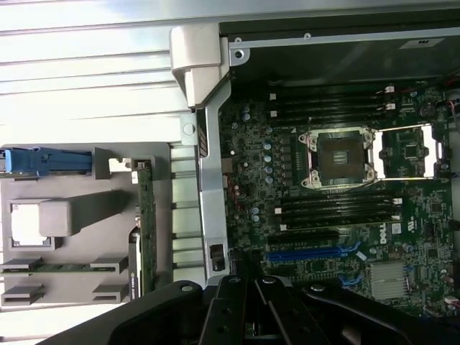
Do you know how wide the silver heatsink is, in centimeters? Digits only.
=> 4.4
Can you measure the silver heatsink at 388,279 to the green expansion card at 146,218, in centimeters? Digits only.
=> 30.7
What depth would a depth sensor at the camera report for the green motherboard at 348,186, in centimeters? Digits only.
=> 35.2
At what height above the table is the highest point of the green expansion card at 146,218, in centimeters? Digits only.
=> 7.4
